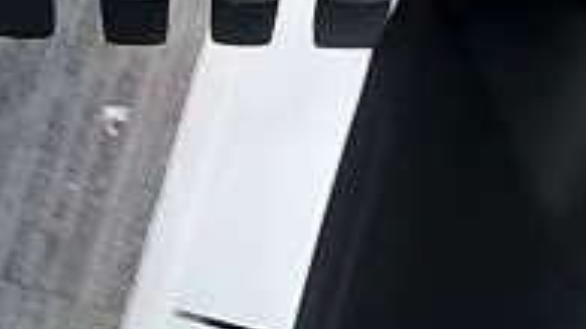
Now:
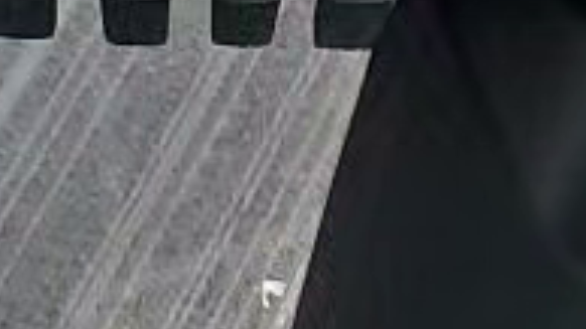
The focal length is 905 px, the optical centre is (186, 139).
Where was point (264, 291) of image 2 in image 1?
[107, 119]
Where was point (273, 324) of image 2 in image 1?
[124, 151]
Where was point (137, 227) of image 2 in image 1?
out of view
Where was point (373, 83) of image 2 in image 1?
on the gripper
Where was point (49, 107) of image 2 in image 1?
out of view
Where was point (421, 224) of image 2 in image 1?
on the gripper
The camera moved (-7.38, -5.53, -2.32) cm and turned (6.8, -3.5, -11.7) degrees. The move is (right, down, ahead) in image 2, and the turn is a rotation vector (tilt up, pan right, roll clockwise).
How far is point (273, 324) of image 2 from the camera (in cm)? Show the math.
Same point in image 1: (124, 151)
Lens distortion: small
Without the rotation = (124, 151) rotated by (-6.8, 3.5, 11.7) degrees = (167, 251)
Disparity in x = 167 - 273 = -106 px
Pixels from centre = 167 - 186 = -19 px
Depth = (focal length * move right - pixels from centre * move ahead) / disparity = (905 * (-7.38) - (-19) * (-2.32)) / (-106) = (-6678.9 - 44.08) / (-106) = -6722.98 / (-106) = 63.4 cm
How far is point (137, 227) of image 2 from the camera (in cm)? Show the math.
Same point in image 1: out of view, so can't triangulate
Depth by eye ≈ 63.0 cm
